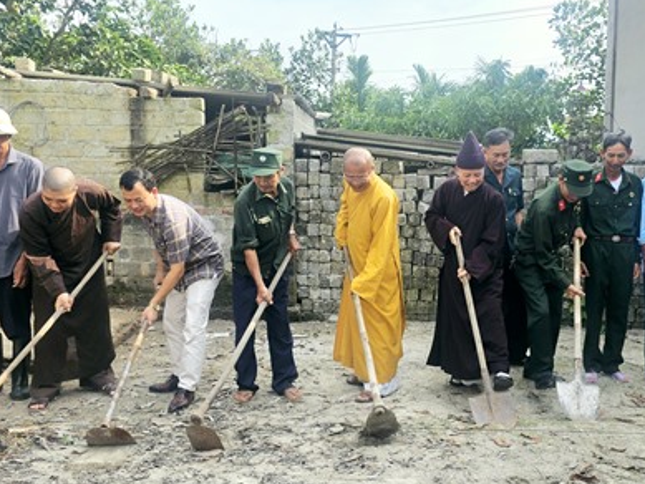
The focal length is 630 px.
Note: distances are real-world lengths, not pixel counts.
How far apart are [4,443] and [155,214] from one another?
162 centimetres

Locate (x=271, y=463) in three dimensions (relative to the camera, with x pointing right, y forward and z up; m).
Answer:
(-0.28, 3.66, -1.25)

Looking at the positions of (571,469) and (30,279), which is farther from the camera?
(30,279)

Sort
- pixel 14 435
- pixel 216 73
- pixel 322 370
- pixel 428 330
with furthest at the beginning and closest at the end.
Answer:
pixel 216 73 > pixel 428 330 > pixel 322 370 > pixel 14 435

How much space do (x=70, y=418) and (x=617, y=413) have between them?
3.71 meters

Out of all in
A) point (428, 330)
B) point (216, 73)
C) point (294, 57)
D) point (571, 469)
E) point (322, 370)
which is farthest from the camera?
point (294, 57)

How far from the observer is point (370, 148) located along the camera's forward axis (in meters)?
8.32

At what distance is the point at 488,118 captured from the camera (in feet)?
62.2

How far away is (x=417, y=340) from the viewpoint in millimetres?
6563

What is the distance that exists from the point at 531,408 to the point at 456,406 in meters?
0.51

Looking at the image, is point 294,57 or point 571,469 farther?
point 294,57

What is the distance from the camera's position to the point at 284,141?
8.22 metres

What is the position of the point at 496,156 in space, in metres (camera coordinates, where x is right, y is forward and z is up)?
(1.41, 5.02, 0.69)

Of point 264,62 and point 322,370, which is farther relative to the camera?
point 264,62

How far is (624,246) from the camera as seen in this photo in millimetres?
4673

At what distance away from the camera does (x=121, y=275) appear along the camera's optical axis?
8.62 metres

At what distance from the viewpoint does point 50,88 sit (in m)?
8.45

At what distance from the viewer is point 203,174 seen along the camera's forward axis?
839cm

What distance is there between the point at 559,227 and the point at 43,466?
371cm

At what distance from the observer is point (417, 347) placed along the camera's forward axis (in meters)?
6.27

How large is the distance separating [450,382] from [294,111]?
4582 mm

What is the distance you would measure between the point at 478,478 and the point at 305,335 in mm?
3717

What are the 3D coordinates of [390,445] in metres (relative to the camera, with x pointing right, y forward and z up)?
(0.41, 3.78, -1.21)
